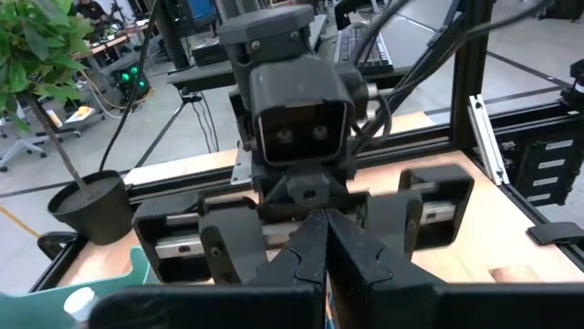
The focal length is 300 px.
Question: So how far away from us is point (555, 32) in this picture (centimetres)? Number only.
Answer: 314.2

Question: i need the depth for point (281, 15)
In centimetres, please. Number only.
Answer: 18.0

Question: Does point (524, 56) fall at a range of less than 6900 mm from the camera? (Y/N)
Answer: Y

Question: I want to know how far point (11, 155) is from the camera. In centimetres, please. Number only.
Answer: 321.2

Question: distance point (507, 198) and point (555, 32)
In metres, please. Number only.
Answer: 3.968

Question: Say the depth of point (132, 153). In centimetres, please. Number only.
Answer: 285.8

